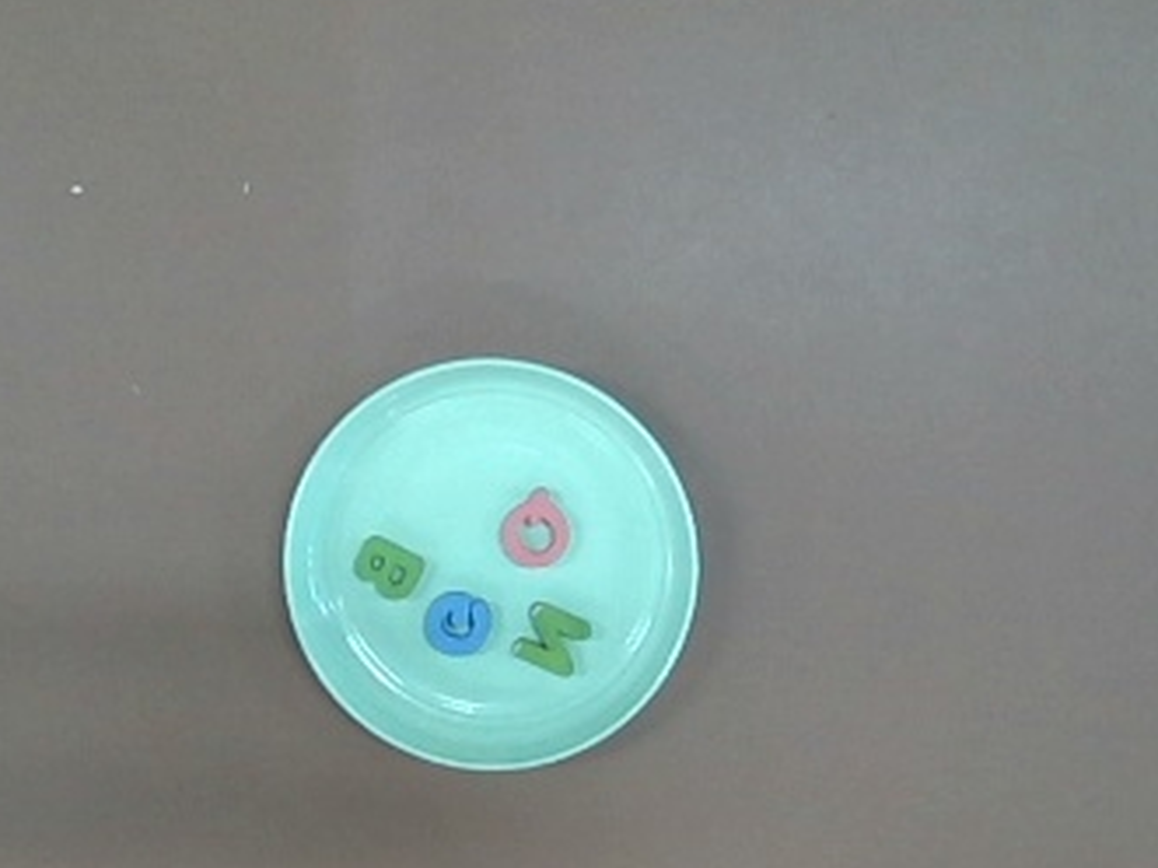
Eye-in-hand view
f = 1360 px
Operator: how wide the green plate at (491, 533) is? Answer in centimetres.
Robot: 19.8 centimetres
